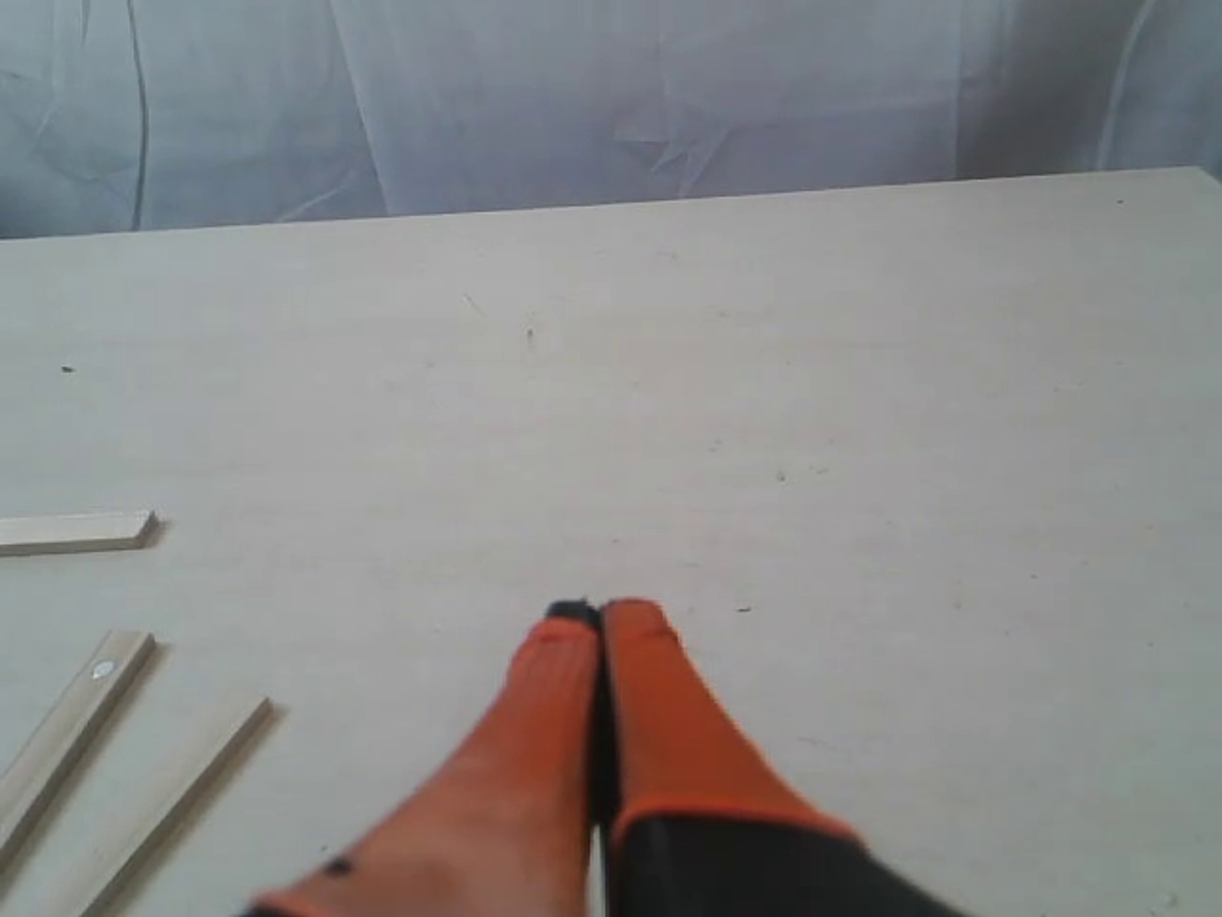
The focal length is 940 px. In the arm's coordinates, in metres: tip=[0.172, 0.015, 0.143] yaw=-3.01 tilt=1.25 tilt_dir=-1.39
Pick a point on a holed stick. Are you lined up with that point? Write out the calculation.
Holed stick: at (67, 736)
Going straight down, the gripper lands: below the image
Error right in the image ≈ -0.205 m
Error up in the image ≈ 0.113 m
Image right, in the arm's axes = (cos(yaw), sin(yaw)) = (cos(-3.01), sin(-3.01)) = (-0.991, -0.131)
Image up, in the arm's axes = (-sin(yaw), cos(yaw)) = (0.131, -0.991)
Move = error right × image right + error up × image up = -0.205 × (-0.991, -0.131) + 0.113 × (0.131, -0.991) = (0.218, -0.085) m
New position = tip + move = (0.172, 0.015) + (0.218, -0.085) = (0.390, -0.070) m
Distance to move = √(0.218² + (-0.085)²) = 0.234 m
Lined up (within 0.02 m)? 0.234 ≥ 0.02, so no
